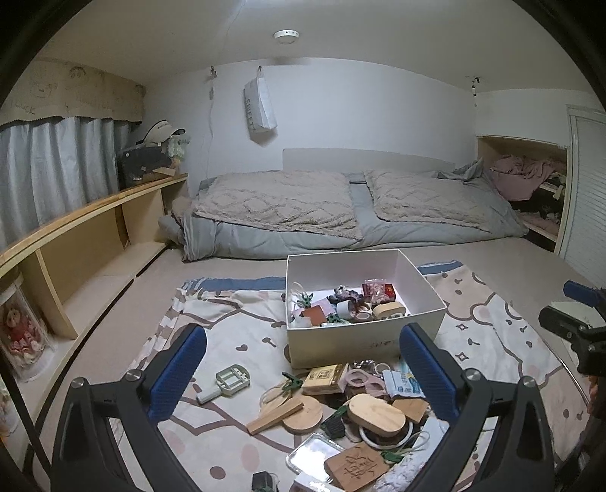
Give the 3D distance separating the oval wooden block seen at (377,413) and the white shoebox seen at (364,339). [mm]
142mm

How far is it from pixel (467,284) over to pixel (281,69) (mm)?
1347mm

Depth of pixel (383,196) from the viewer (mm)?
1027mm

